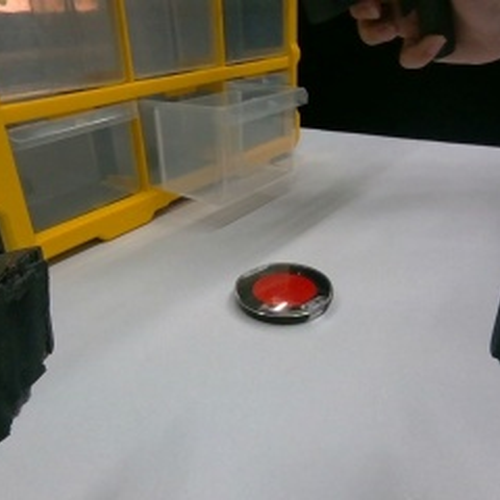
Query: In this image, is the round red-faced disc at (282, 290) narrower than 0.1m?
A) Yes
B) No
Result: A) Yes
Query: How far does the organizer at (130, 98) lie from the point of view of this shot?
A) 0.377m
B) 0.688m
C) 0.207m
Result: A) 0.377m
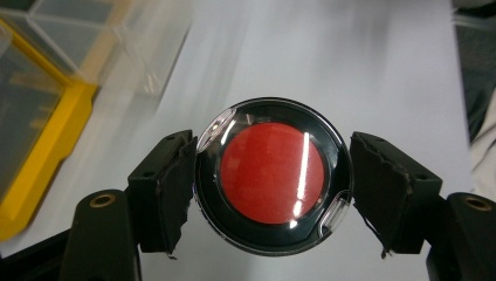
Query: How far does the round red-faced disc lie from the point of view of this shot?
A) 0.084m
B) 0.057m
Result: A) 0.084m
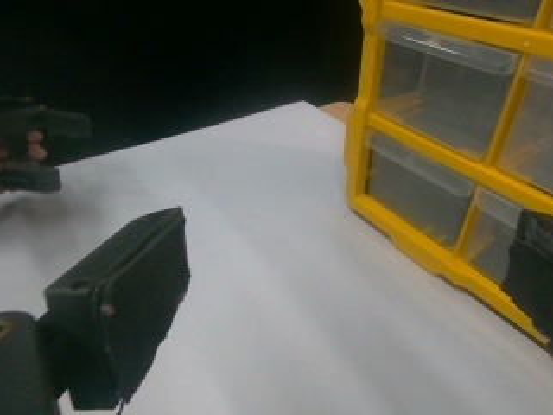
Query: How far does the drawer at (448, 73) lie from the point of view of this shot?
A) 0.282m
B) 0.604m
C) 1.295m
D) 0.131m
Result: A) 0.282m
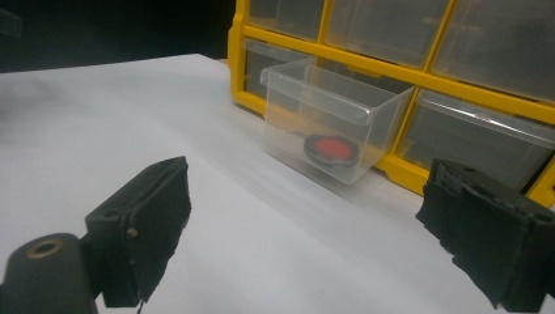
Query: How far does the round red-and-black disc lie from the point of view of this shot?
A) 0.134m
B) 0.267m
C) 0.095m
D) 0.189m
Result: B) 0.267m
